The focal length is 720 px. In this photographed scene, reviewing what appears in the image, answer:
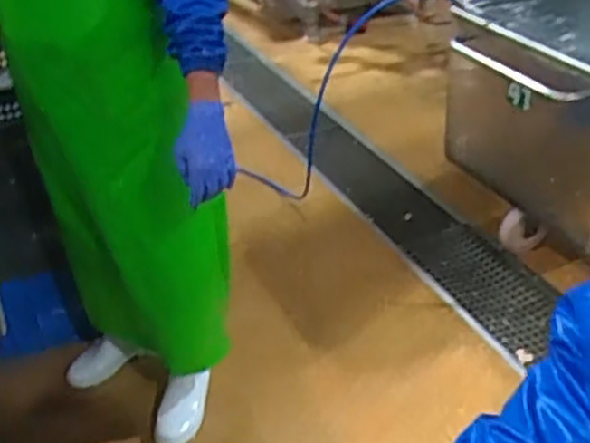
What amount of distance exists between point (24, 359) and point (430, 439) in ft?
3.211

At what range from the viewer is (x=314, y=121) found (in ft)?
9.347

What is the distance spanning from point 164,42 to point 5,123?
0.543 metres

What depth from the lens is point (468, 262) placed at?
210.2 centimetres

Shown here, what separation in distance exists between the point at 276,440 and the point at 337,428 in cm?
14.3

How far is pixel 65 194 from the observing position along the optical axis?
1344 mm

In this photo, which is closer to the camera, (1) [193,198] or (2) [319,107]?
(1) [193,198]

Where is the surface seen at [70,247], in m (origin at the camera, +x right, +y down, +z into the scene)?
(-0.468, 0.055, 1.483)

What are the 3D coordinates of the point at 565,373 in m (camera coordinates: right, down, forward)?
(0.138, 0.078, 0.376)

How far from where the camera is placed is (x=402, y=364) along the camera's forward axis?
182.5cm

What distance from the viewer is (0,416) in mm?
1561

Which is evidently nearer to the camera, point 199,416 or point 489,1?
point 199,416

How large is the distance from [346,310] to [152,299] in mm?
747

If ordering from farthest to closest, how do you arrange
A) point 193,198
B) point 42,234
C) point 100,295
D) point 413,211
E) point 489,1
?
point 413,211 → point 489,1 → point 42,234 → point 100,295 → point 193,198

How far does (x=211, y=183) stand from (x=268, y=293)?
0.937 meters

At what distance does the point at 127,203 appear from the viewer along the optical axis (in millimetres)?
1297

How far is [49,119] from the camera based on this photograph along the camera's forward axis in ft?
4.059

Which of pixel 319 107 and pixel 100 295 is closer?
pixel 100 295

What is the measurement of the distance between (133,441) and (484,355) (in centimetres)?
86.1

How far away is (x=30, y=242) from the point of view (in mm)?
1696

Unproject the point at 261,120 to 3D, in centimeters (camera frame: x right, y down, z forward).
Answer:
(-12.5, -37.7, 271.0)

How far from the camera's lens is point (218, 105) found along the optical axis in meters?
1.107

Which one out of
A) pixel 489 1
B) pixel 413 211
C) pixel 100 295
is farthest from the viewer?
pixel 413 211
